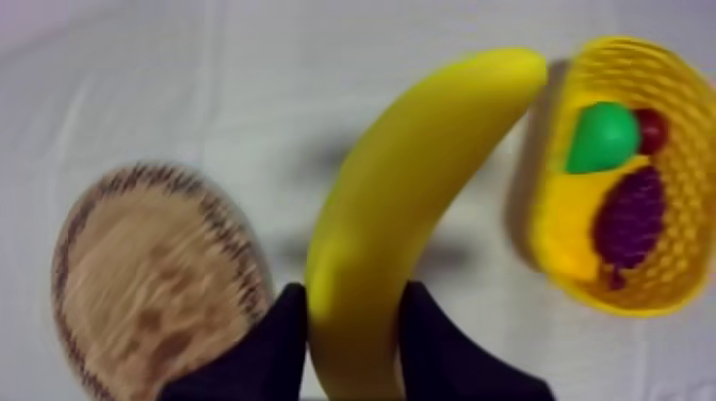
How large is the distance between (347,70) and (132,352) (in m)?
0.385

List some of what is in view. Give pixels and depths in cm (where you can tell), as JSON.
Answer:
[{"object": "wooden board", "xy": [149, 282], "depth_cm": 39.3}, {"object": "yellow basket", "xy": [629, 51], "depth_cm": 28.6}, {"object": "banana", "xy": [427, 193]}]

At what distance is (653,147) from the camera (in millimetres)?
336

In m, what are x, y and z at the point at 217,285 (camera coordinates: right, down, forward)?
(-0.148, 0.081, 0.381)

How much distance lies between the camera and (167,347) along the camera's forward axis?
1.264ft

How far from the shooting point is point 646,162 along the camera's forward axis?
358 millimetres

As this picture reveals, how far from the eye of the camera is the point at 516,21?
38.5 centimetres

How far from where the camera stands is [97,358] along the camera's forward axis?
1.281 feet

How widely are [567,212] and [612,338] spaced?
141 mm

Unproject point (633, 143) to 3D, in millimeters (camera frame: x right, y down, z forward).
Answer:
(235, -52, 314)

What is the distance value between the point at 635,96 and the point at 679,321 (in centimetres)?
24.6

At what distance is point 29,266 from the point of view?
1.353ft

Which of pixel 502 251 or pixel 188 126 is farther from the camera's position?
pixel 188 126

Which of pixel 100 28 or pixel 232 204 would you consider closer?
pixel 232 204

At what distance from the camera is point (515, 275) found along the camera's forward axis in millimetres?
366

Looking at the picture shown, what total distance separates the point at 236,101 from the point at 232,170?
7.1 cm

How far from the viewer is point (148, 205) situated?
395mm
